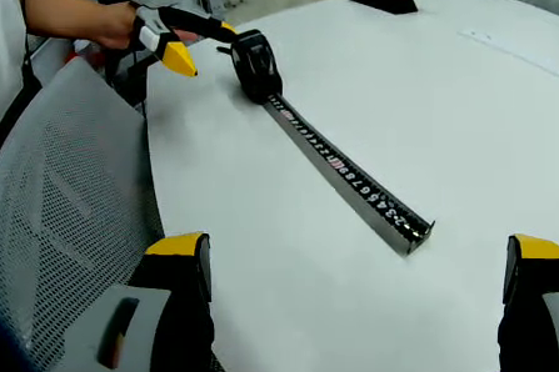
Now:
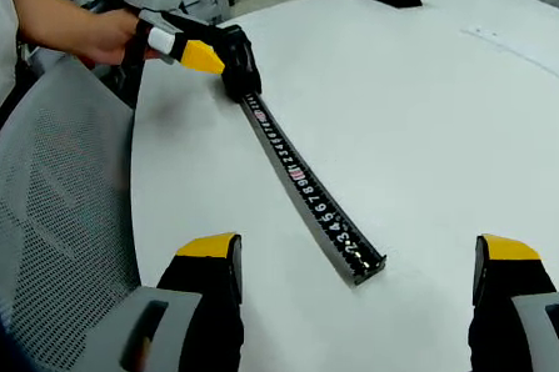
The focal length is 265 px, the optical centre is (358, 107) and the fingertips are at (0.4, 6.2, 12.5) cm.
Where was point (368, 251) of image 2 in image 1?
[416, 222]
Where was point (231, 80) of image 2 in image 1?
[253, 82]
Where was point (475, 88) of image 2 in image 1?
[479, 84]
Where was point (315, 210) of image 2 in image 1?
[361, 192]
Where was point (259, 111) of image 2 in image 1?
[285, 111]
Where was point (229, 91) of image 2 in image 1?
[249, 93]
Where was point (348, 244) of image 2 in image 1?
[396, 218]
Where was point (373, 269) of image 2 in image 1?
[421, 238]
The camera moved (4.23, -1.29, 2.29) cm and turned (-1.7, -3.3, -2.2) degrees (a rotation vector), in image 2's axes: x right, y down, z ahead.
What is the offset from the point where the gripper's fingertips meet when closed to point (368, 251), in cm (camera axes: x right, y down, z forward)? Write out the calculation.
In image 1: (416, 222)
Lens distortion: significant, but it mostly cancels in the depth
Without the rotation = (416, 222) rotated by (1.7, 3.3, 2.2) degrees = (427, 217)
Parallax in x = 427 - 368 = 59 px
Pixels from centre = 427 - 358 = 69 px
Depth = (focal length * move right - pixels from centre * move ahead) / parallax = (265 * 4.23 - 69 * 2.29) / 59 = (1120.95 - 158.01) / 59 = 962.94 / 59 = 16.3 cm
Right of the camera ≈ 0.7 cm
Down from the camera ≈ 9.9 cm
Offset = (right, down, depth) - fingertips = (0.7, 9.9, 16.3) - (0.4, 6.2, 12.5) = (0.3, 3.7, 3.8) cm
If I closed now, would that point be between the fingertips? no
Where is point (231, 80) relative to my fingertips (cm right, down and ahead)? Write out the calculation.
In image 1: (253, 82)
Lens distortion: too large to triangulate
Estimated depth ≈ 29.4 cm
Right of the camera ≈ -15.3 cm
Down from the camera ≈ -3.2 cm
Offset = (right, down, depth) - fingertips = (-15.3, -3.2, 29.4) - (0.4, 6.2, 12.5) = (-15.7, -9.4, 16.9) cm
If I closed now, would that point be between the fingertips? no
